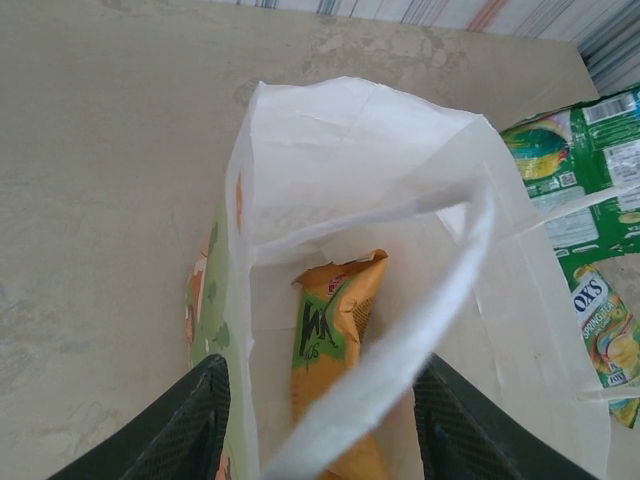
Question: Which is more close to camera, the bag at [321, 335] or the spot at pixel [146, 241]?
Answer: bag at [321, 335]

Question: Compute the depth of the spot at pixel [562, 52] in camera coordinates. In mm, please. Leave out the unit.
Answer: 703

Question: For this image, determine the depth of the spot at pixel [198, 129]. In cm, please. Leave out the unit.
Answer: 42.9

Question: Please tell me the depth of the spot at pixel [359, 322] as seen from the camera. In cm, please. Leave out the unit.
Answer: 27.4

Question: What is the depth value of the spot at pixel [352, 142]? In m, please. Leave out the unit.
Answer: 0.197

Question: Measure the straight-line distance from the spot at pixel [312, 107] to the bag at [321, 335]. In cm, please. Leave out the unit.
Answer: 17.8

